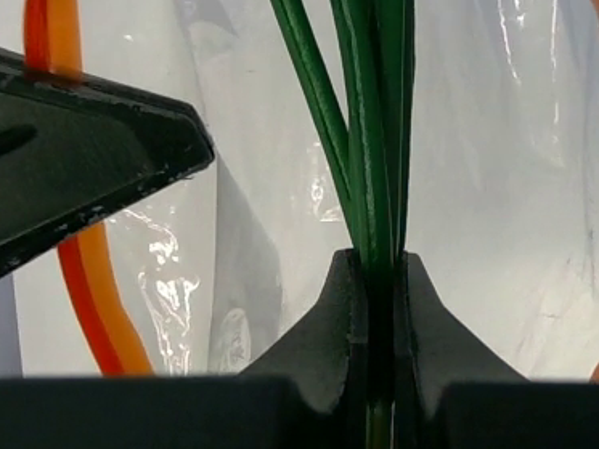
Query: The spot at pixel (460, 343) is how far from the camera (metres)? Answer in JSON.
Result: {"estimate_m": 0.090}
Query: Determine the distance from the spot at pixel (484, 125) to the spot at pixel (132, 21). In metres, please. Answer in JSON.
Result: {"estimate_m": 0.347}
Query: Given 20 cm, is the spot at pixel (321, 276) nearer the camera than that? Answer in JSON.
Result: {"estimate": false}
